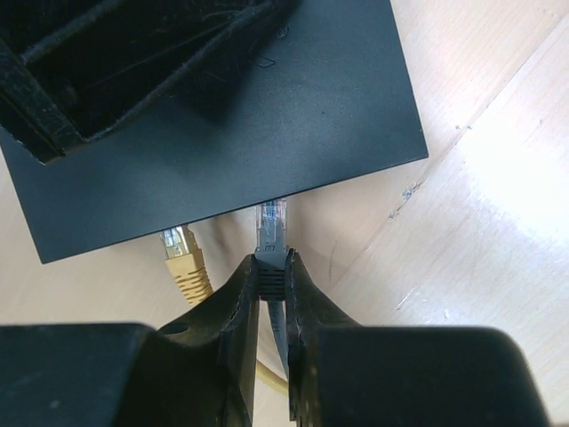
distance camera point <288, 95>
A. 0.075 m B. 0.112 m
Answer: B
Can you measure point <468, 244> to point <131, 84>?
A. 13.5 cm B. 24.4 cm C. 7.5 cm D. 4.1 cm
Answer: A
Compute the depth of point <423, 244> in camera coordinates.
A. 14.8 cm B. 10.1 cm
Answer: A
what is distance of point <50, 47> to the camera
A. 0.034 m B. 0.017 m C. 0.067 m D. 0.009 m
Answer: C
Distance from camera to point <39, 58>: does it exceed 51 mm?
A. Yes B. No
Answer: A
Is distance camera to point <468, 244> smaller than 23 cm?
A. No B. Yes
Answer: B
